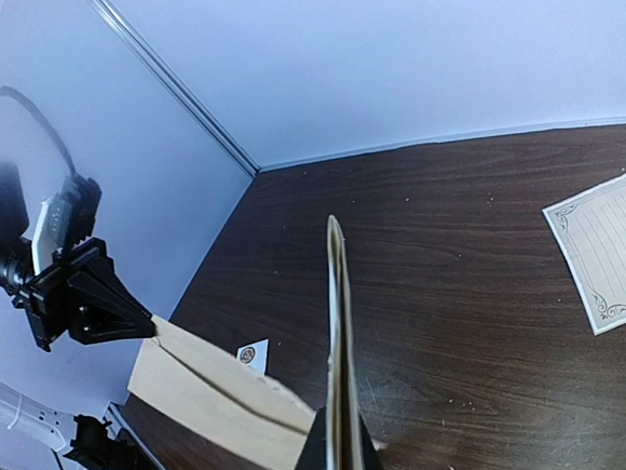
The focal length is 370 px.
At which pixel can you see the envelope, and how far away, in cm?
[213, 397], 26.2 cm

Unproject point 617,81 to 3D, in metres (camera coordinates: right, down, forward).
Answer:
(0.447, -0.225, 0.373)

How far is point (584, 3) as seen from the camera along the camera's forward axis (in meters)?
0.321

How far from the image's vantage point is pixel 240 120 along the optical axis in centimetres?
87.2

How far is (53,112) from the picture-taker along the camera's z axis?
2.062 feet

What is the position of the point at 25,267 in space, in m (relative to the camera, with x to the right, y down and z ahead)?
(-0.253, 0.030, 0.253)

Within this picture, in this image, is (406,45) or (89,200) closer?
(89,200)

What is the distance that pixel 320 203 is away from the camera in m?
0.713

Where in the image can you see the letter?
[337, 327]

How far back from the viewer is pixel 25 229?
0.266 meters

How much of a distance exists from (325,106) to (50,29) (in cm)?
67.1

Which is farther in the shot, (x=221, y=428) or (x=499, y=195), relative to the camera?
(x=499, y=195)

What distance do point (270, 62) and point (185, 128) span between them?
1.075 feet

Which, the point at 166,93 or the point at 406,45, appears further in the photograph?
the point at 166,93

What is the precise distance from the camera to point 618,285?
295 millimetres

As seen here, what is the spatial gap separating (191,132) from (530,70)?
78.7cm

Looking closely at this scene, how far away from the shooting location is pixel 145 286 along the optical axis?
2.621ft

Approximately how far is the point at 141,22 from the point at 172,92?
20.2 centimetres

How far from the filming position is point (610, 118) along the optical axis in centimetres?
41.9
